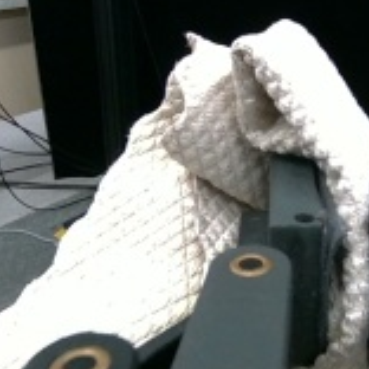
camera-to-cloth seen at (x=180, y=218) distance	5.3 inches
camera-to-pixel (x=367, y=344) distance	3.3 inches
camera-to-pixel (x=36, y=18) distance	55.2 inches
